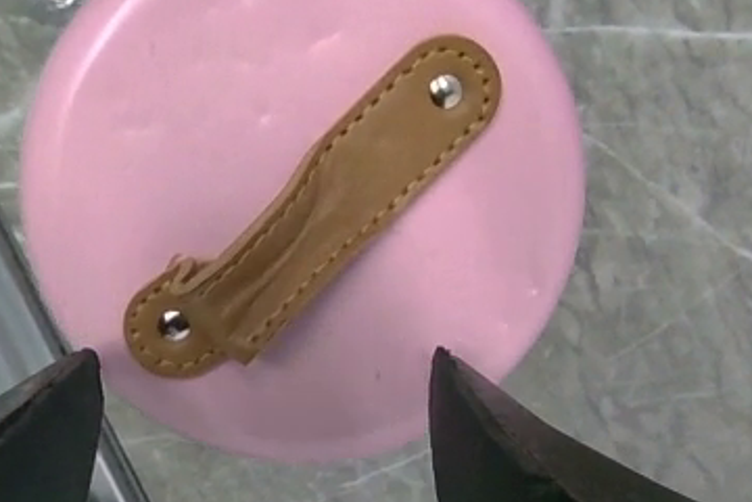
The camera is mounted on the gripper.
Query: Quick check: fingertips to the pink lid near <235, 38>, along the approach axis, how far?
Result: 0.038 meters in the pointing direction.
